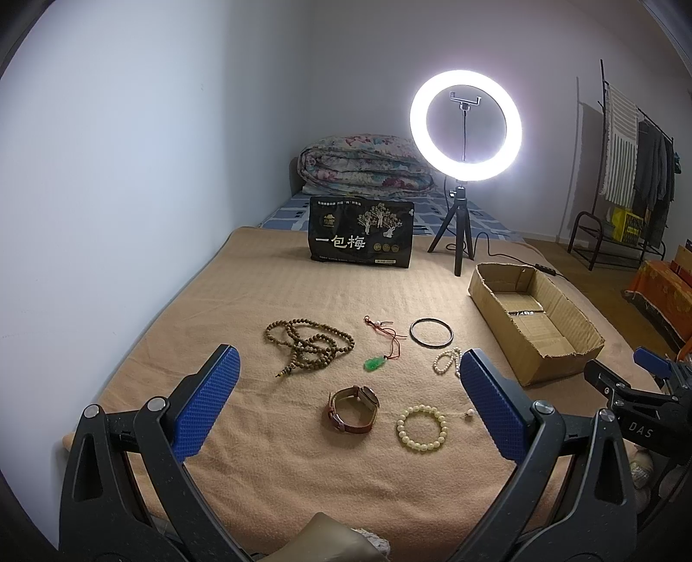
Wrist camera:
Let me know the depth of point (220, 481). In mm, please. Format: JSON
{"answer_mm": 183}
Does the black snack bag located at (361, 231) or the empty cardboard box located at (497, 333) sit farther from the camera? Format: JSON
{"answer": "black snack bag"}
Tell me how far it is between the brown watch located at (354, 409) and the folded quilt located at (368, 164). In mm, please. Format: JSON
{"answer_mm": 1207}
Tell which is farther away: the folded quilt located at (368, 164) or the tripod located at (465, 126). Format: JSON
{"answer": "folded quilt"}
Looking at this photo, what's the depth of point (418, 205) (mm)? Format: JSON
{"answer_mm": 1216}
